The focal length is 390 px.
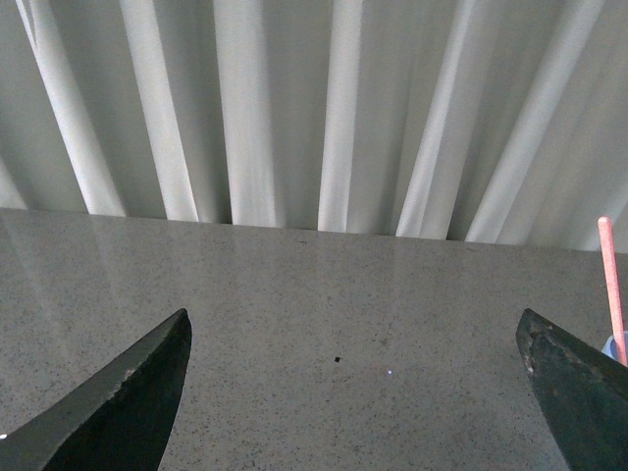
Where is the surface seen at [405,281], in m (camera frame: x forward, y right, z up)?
(0.564, 0.132, -0.057)

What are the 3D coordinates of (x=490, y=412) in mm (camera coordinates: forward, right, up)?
(384, 175, -170)

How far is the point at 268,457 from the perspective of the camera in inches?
13.50

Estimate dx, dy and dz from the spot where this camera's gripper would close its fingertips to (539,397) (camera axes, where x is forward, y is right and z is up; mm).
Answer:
(-12, 43, -15)

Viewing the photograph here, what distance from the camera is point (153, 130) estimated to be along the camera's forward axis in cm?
60.0

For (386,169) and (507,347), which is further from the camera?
(386,169)

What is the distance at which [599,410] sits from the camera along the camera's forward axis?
7.4 cm

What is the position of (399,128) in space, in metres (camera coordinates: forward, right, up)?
(0.588, 0.130, 0.170)

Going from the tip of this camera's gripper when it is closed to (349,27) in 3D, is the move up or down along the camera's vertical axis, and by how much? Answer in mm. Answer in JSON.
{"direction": "up", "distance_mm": 290}

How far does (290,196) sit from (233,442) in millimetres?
404

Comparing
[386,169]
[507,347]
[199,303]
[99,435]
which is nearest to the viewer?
[99,435]

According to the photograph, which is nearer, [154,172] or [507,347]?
[507,347]

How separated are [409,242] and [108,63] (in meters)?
0.542

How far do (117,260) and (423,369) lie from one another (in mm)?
465

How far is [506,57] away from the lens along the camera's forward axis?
516 millimetres

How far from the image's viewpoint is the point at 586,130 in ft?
1.812

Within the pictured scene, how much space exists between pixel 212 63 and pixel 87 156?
264 millimetres

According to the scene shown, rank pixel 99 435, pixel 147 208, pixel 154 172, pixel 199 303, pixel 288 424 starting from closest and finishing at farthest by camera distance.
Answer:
pixel 99 435, pixel 288 424, pixel 199 303, pixel 154 172, pixel 147 208

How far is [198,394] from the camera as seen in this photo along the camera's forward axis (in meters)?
0.396

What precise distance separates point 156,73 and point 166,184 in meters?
0.186

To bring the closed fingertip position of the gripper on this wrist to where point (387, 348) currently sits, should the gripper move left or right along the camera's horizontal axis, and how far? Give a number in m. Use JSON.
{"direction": "right", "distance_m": 0.076}

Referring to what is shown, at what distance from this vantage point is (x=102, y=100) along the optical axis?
60.7 cm

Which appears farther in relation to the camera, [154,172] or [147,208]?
[147,208]

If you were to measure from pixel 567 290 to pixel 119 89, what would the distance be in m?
0.728

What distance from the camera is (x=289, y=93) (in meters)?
0.568

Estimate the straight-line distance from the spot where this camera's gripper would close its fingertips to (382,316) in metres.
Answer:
0.412

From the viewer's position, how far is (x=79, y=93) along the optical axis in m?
0.584
